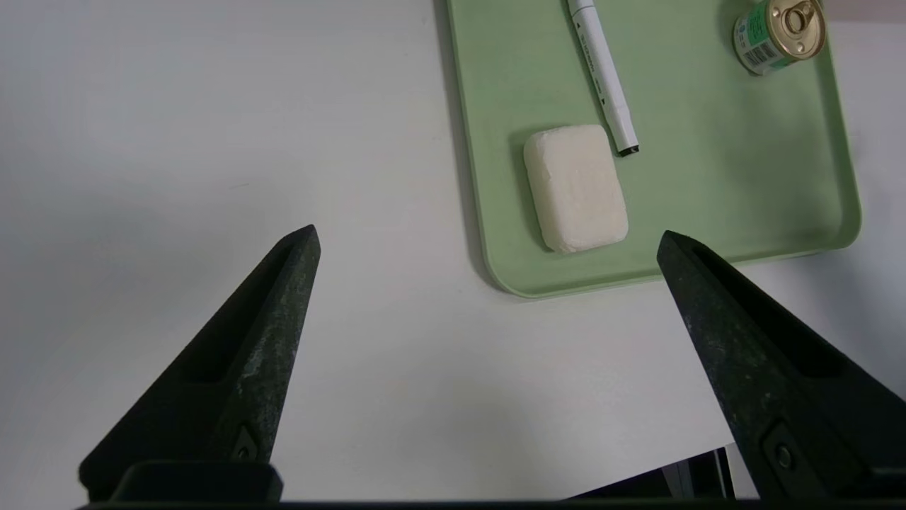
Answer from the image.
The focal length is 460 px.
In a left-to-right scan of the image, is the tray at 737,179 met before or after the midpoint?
After.

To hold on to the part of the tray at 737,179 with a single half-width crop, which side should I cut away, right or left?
Left.

